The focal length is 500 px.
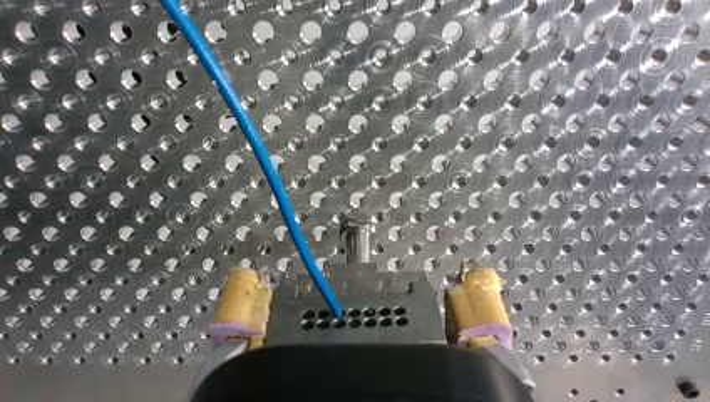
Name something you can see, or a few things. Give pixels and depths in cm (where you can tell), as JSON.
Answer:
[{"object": "grey connector", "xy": [360, 310]}, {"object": "upright post", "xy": [359, 240], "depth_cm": 25.1}]

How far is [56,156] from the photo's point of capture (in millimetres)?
239

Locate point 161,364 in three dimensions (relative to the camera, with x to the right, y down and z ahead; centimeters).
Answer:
(-11.8, 9.0, 30.6)

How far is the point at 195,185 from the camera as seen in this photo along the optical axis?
246 mm

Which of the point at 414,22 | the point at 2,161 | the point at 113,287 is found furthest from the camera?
the point at 113,287

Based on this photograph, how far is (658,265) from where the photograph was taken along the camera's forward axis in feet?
0.893

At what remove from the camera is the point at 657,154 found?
0.790 feet

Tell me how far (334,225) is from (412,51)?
9.4cm

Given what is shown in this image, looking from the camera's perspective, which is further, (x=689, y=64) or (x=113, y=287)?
(x=113, y=287)

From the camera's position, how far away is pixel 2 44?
21.3cm

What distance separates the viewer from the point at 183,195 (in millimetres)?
249

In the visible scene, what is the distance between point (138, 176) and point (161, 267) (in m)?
0.053

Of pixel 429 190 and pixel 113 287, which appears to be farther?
pixel 113 287

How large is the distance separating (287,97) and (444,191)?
8.8cm

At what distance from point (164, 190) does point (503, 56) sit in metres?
0.169

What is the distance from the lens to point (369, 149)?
238 mm

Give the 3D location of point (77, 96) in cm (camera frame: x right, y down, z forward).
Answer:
(-12.4, -5.3, 22.4)

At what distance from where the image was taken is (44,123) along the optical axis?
0.231 m
